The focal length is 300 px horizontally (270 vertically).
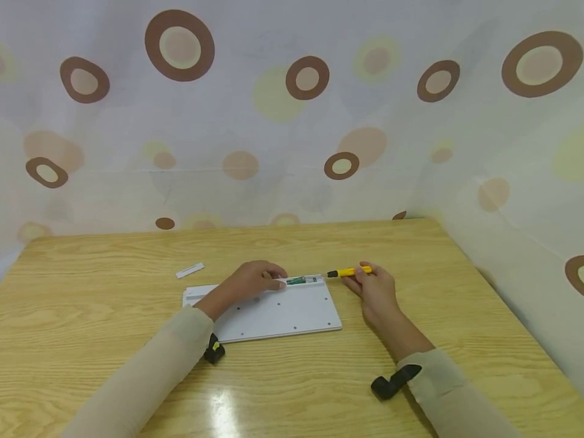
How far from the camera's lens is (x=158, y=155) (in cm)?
56.2

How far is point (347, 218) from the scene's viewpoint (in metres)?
0.775

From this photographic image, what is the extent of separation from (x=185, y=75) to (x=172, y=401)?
557 mm

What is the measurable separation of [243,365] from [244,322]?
0.247 feet

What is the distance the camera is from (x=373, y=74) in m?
0.526

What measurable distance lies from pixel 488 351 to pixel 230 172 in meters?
0.582

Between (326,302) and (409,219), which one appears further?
(409,219)

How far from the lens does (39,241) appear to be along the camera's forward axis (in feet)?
2.103

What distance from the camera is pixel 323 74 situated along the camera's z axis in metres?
0.513

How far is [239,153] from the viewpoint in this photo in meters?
0.594

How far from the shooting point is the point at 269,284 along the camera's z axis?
0.569m

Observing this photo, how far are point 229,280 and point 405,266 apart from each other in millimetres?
380

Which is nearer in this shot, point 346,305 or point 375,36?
point 375,36

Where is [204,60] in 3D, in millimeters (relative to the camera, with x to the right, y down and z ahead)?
(-136, -274, 459)

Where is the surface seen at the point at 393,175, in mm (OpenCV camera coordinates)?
(223, -108, 699)

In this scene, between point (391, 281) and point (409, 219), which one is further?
point (409, 219)

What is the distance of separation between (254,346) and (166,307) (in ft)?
0.610

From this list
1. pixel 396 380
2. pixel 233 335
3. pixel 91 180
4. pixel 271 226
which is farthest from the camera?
pixel 271 226

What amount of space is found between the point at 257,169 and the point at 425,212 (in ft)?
1.515

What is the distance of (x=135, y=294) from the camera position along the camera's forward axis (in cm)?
55.7

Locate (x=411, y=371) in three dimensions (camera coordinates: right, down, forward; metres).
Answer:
(0.169, 0.240, 0.446)

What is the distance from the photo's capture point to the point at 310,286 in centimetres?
59.4

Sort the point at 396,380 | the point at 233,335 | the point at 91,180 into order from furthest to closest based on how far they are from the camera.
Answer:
the point at 91,180
the point at 233,335
the point at 396,380
